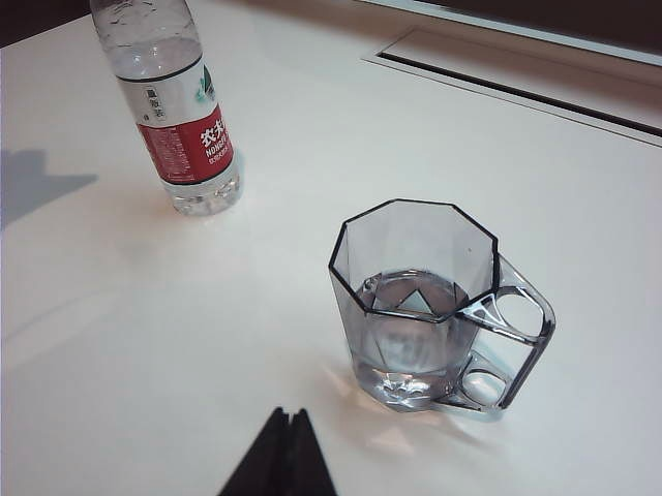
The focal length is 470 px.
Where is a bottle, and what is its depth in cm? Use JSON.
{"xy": [148, 36], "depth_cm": 29.9}
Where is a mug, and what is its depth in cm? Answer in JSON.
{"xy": [421, 276], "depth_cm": 27.6}
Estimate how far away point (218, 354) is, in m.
0.307
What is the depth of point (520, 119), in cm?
47.1
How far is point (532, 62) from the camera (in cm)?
54.8
